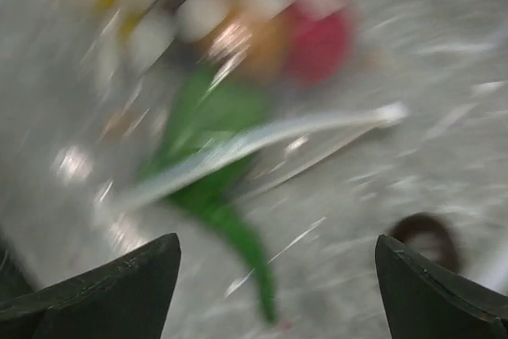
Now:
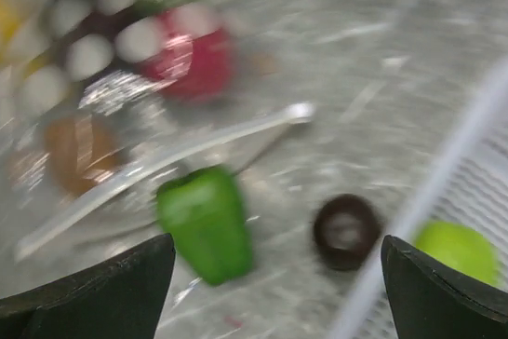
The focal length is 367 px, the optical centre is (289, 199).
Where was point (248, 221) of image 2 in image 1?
[315, 222]
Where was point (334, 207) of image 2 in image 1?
[415, 224]
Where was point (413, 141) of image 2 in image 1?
[494, 171]
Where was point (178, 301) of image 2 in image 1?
[230, 290]
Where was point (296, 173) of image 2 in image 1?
[373, 181]
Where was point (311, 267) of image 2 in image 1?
[371, 281]
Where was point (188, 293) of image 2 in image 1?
[242, 284]
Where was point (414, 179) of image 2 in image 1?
[490, 209]
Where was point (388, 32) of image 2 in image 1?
[488, 54]
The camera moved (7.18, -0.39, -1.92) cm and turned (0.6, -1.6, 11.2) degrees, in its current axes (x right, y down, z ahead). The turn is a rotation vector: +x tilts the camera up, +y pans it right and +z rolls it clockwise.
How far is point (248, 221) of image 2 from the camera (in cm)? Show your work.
Match in image 1: (315, 222)
Lens distortion: small
With the camera's turn undone = (315, 222) rotated by (-0.6, 1.6, -11.2) degrees = (330, 219)
Shift in x = 330 − 248 = 82 px
Pixels from centre = 330 − 289 = 41 px
Depth = (focal length × move right − pixels from centre × move ahead) ÷ shift = (367 × 7.18 − 41 × (-1.92)) ÷ 82 = (2635.06 − (-78.72)) ÷ 82 = 2713.78 ÷ 82 = 33.1 cm
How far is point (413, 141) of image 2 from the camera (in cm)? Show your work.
Match in image 1: (494, 171)
Lens distortion: small
With the camera's turn undone = (494, 171) rotated by (-0.6, 1.6, -11.2) degrees = (498, 134)
Shift in x = 498 − 413 = 85 px
Pixels from centre = 498 − 289 = 209 px
Depth = (focal length × move right − pixels from centre × move ahead) ÷ shift = (367 × 7.18 − 209 × (-1.92)) ÷ 85 = (2635.06 − (-401.28)) ÷ 85 = 3036.34 ÷ 85 = 35.7 cm
